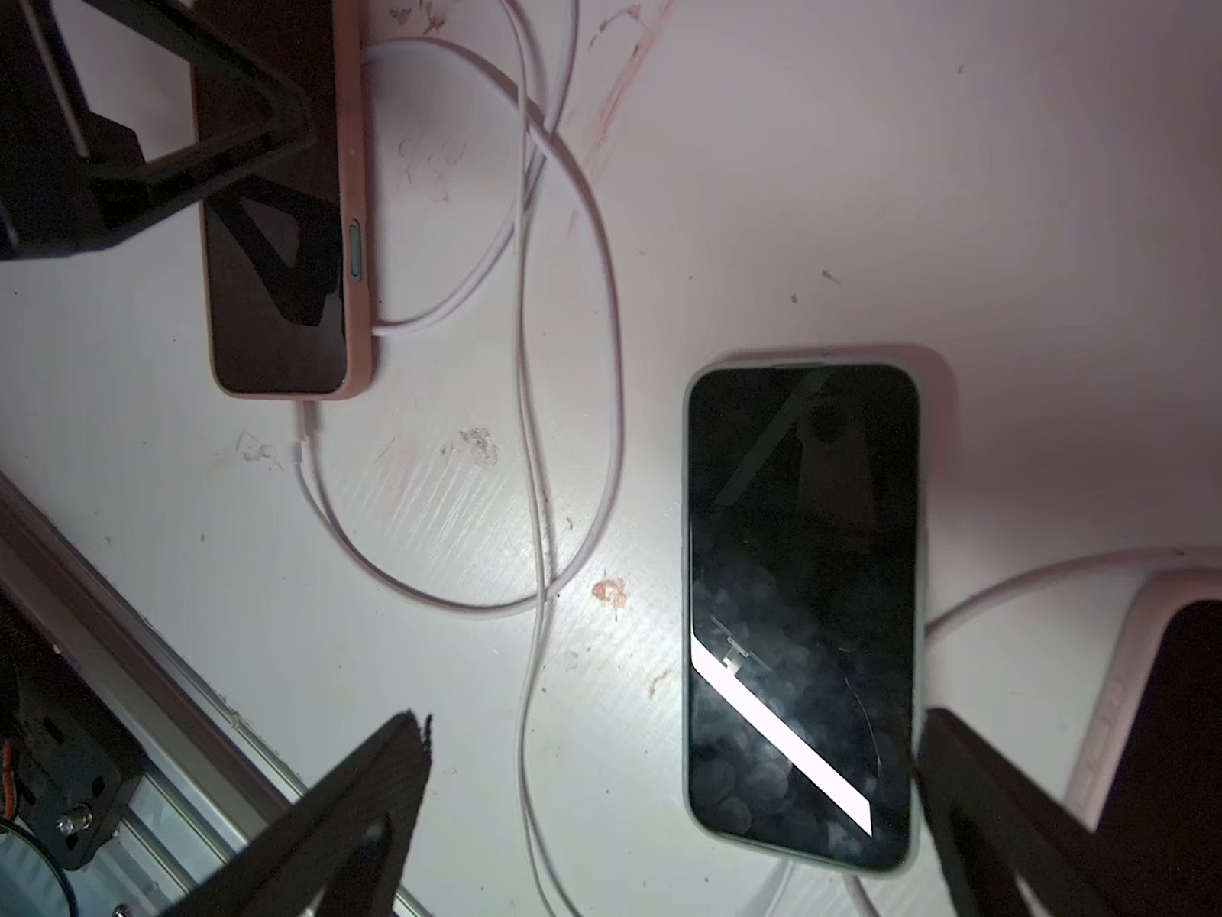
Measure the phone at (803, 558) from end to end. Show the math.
Physical size ≈ 14.6 cm
Endpoints: (803, 364), (803, 857)
Size in the image = 857 - 364 = 493 px
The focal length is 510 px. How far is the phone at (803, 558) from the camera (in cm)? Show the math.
Distance = focal length × physical size / size in the image = 510 × 14.6 / 493 = 15.1 cm
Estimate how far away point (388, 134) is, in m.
0.198
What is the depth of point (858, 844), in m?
0.159
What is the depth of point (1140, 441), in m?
0.149
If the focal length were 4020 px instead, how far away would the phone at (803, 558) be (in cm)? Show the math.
Distance = focal length × physical size / size in the image = 4020 × 14.6 / 493 = 119.1 cm
